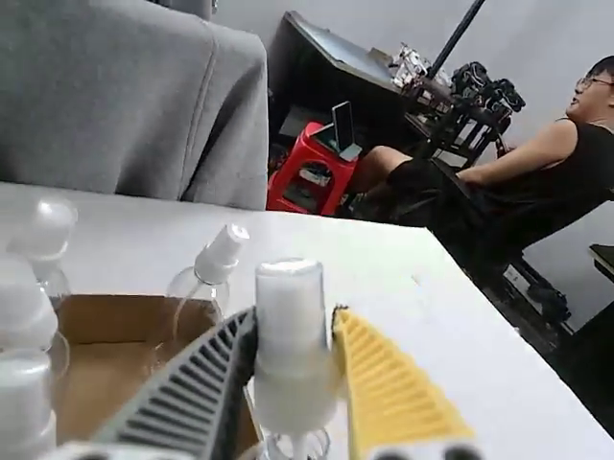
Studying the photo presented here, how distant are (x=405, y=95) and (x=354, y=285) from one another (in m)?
1.512

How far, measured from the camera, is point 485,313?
1.846ft

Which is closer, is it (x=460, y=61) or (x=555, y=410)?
(x=555, y=410)

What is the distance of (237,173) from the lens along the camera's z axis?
1.730ft

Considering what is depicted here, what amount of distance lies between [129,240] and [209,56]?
0.643ft

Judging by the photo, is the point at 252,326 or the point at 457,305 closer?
the point at 252,326

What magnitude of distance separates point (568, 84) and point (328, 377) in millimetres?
2388

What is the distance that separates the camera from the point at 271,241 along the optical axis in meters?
0.501

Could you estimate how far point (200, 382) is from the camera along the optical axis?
93 millimetres

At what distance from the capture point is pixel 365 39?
7.316 ft

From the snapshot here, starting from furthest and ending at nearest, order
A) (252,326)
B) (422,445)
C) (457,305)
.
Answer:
(457,305) > (252,326) > (422,445)

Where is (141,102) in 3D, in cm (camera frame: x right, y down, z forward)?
(-15.9, -12.3, 41.2)

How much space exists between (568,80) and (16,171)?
7.568 ft

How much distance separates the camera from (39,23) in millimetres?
340

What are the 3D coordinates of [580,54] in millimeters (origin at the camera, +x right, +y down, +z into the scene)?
(1244, -813, 1978)

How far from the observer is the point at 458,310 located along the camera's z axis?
1.778 feet

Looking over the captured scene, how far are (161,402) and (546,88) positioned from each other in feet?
8.132

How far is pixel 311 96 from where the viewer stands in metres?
1.986

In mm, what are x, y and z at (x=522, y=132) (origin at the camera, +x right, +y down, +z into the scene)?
(1075, -499, 2190)

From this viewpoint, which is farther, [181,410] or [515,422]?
[515,422]

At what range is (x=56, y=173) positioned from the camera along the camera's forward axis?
423 millimetres

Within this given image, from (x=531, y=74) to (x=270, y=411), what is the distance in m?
2.506

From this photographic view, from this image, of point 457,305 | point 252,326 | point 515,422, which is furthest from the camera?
point 457,305
